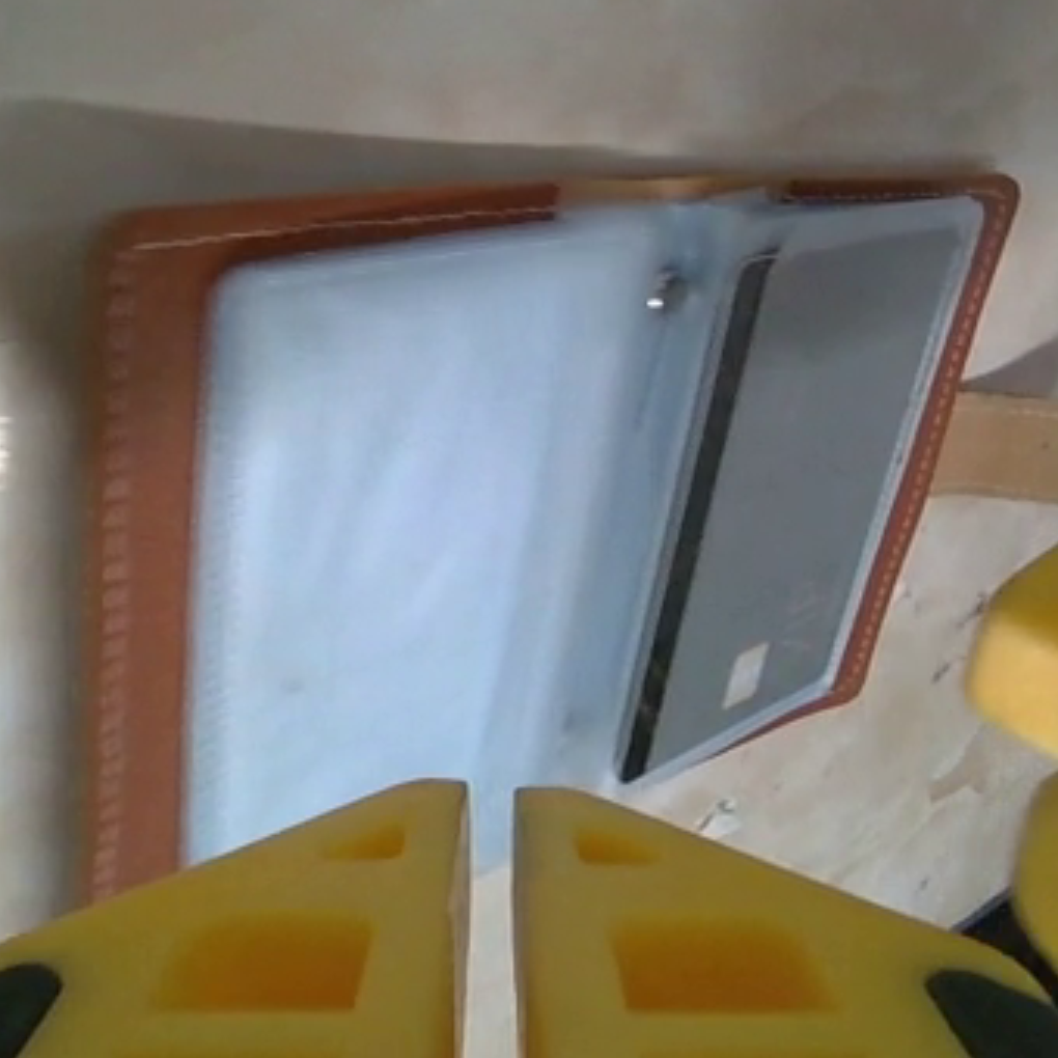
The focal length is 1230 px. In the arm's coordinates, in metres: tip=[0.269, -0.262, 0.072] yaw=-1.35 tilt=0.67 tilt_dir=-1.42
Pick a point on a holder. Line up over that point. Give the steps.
Holder: at (141, 577)
Going straight down, the gripper lands at: (231, 577)
Error right in the picture ≈ -0.008 m
Error up in the picture ≈ 0.004 m
Picture right, in the arm's axes = (cos(yaw), sin(yaw)) = (cos(-1.35), sin(-1.35)) = (0.219, -0.976)
Picture up, in the arm's axes = (-sin(yaw), cos(yaw)) = (0.976, 0.219)
Move = error right * picture right + error up * picture up = -0.008 * (0.219, -0.976) + 0.004 * (0.976, 0.219) = (0.002, 0.009) m
Goal = tip + move = (0.269, -0.262) + (0.002, 0.009) = (0.271, -0.253) m
Distance to move = sqrt(0.002^2 + 0.009^2) = 0.009 m
Lined up to begin with (within 0.02 m)? 0.009 < 0.02, so yes
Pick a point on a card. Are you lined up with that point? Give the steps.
Card: at (804, 465)
Going straight down, the gripper lands at: (231, 577)
Error right in the picture ≈ 0.094 m
Error up in the picture ≈ -0.022 m (measured parallel to the ground, though from here the point appears above the landing spot)
Picture right, in the arm's axes = (cos(yaw), sin(yaw)) = (cos(-1.35), sin(-1.35)) = (0.219, -0.976)
Picture up, in the arm's axes = (-sin(yaw), cos(yaw)) = (0.976, 0.219)
Move = error right * picture right + error up * picture up = 0.094 * (0.219, -0.976) + (-0.022) * (0.976, 0.219) = (-0.001, -0.097) m
Goal = tip + move = (0.269, -0.262) + (-0.001, -0.097) = (0.268, -0.359) m
Distance to move = sqrt((-0.001)^2 + (-0.097)^2) = 0.097 m
Lined up (within 0.02 m)? 0.097 >= 0.02, so no
